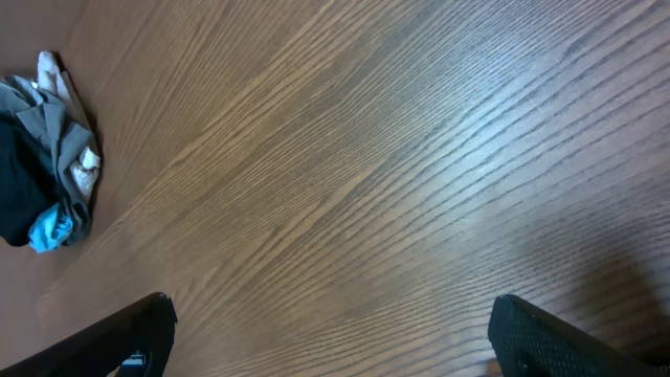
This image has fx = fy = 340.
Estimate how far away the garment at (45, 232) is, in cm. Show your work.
Real size ~ 8.5 cm
Opposite edges: (32, 247), (65, 213)
Size in the image = sqrt((65 - 32)**2 + (247 - 213)**2) = 47 px
Distance from the camera = focal length * real size / size in the image = 340 * 8.5 / 47 = 61.5 cm
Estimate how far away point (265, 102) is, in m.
0.38
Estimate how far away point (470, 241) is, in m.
0.27
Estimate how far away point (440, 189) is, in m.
0.28
